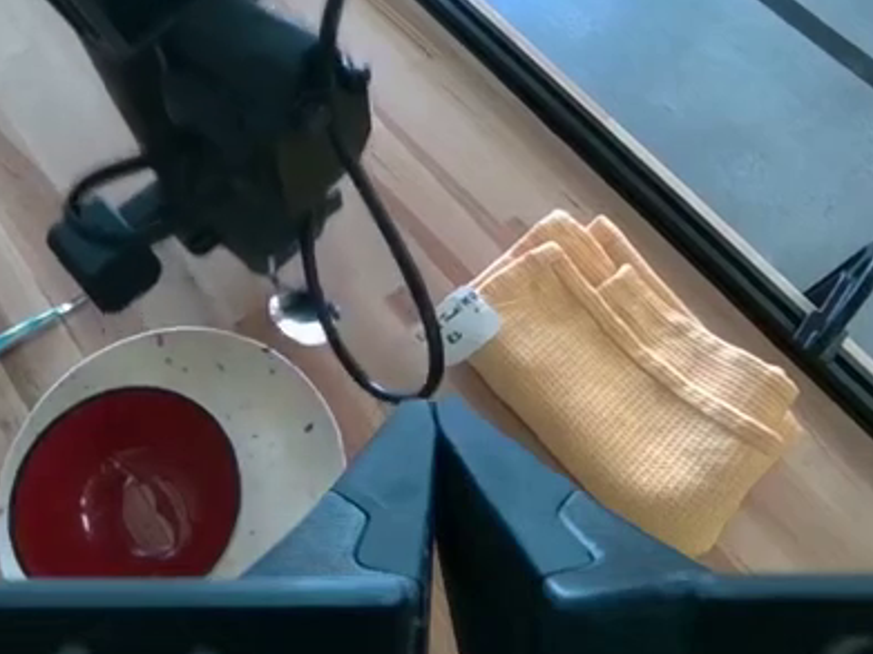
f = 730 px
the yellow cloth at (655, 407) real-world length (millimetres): 186
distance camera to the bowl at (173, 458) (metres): 0.40
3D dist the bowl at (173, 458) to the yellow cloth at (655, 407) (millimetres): 278
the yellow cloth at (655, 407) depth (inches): 17
